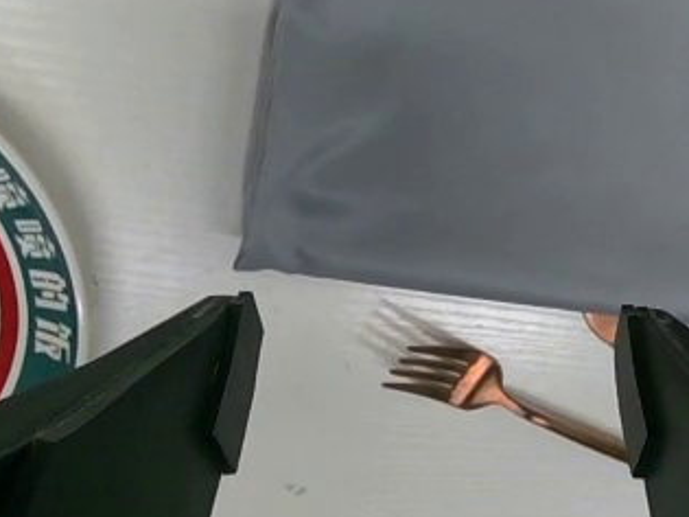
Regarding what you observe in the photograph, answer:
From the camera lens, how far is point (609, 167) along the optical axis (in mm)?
325

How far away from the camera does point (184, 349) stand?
0.127 meters

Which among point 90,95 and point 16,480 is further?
point 90,95

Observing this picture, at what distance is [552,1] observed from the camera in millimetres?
294

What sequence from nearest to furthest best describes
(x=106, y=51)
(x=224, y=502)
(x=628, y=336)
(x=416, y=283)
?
(x=628, y=336), (x=106, y=51), (x=416, y=283), (x=224, y=502)

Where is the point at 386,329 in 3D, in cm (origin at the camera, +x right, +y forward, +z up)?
(1.7, 34.1, -2.8)

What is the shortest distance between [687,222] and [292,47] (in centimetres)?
18.0

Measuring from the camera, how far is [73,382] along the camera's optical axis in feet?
0.363

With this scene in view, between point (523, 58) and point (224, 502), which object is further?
point (224, 502)

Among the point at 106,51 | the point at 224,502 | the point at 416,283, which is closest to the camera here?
the point at 106,51

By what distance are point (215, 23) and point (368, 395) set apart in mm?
158

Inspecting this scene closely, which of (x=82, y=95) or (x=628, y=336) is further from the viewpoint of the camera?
(x=82, y=95)

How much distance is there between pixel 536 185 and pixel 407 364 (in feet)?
0.294

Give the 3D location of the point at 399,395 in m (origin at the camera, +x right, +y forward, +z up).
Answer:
(0.023, 0.356, -0.056)

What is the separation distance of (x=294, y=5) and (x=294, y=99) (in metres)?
0.030

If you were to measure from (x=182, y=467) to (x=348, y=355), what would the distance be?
217mm

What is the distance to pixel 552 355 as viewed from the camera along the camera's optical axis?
14.31 inches

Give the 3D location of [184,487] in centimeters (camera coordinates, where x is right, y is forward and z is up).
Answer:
(-2.2, 12.9, -3.3)

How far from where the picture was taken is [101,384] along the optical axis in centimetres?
10.9

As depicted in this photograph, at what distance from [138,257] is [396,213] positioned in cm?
9.0

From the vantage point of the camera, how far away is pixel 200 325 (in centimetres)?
13.5

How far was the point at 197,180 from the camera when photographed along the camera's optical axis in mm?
302

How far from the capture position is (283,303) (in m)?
0.327
